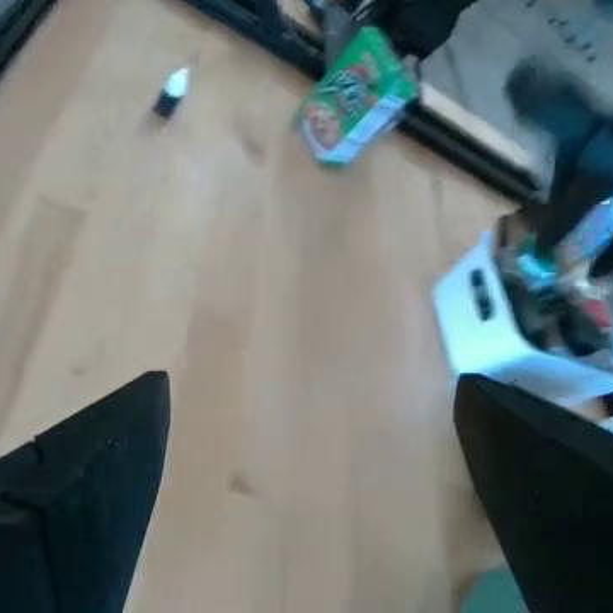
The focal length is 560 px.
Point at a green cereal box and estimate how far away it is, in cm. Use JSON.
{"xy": [365, 91], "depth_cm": 55.7}
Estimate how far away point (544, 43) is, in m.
4.985
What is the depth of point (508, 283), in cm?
51.6
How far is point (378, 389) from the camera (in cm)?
47.6
